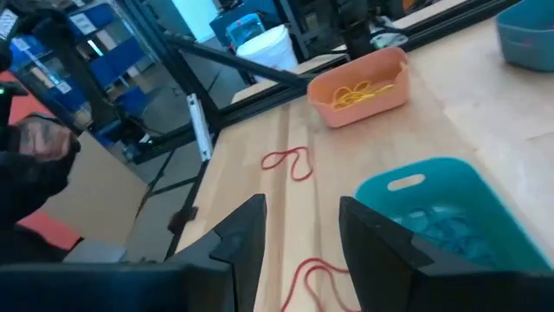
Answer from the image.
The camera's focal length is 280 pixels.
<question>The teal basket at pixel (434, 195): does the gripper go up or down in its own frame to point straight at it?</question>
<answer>Go down.</answer>
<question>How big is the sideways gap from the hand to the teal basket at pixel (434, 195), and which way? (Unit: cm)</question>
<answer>Looks like 14.1 centimeters to the right.</answer>
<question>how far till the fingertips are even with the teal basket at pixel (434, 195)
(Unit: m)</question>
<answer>It's 0.145 meters.</answer>
